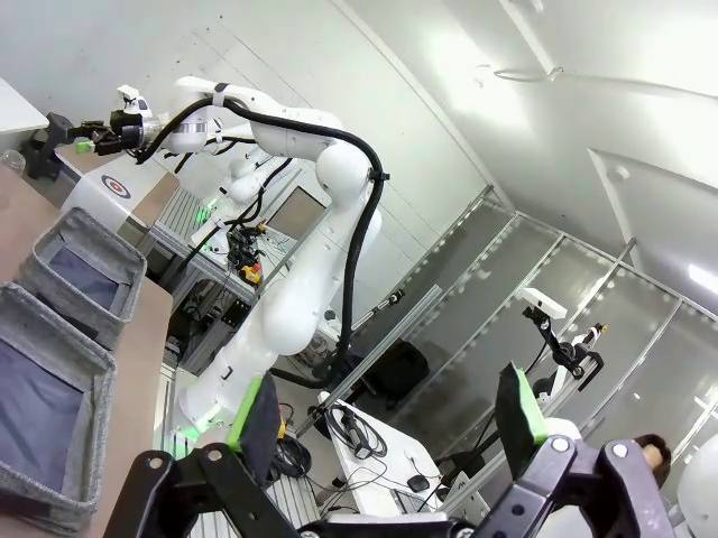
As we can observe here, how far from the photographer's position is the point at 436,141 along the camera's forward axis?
12.222ft

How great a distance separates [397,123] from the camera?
354.0 cm

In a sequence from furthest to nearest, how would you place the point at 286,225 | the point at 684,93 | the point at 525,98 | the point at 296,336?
1. the point at 286,225
2. the point at 525,98
3. the point at 684,93
4. the point at 296,336

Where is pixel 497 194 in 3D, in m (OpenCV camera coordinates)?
(1.401, -0.861, 4.070)

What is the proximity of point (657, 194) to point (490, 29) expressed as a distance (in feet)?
4.74

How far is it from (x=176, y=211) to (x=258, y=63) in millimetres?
1705

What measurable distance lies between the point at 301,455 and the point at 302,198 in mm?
2003

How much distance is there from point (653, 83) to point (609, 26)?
325 mm

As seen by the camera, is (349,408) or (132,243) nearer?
(349,408)

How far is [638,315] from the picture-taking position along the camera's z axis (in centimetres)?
227.2

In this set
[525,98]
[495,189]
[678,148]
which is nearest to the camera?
[678,148]

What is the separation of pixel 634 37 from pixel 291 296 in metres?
1.78

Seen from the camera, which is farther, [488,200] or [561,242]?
[488,200]

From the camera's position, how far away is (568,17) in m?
1.52

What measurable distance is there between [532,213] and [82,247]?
3.86m

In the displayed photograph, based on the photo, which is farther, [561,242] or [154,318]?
[561,242]

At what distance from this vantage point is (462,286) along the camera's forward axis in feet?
12.29

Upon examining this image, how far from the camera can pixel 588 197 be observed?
2.66 meters

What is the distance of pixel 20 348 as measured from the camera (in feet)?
1.41

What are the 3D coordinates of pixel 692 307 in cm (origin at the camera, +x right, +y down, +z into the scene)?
(208.7, 19.8, 198.0)

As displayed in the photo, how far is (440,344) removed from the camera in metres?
3.53

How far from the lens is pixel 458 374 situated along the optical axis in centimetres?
319.8

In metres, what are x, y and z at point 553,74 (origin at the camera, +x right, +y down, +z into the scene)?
(1.044, -1.114, 1.886)
